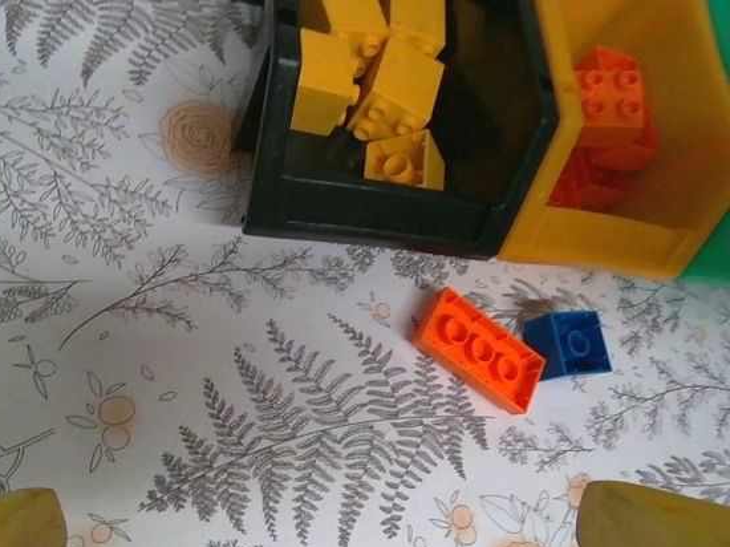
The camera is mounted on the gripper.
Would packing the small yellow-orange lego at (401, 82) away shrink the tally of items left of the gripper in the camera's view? no
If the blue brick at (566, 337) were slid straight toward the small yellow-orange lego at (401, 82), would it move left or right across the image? left
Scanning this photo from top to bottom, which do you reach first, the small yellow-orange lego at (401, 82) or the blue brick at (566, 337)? the small yellow-orange lego
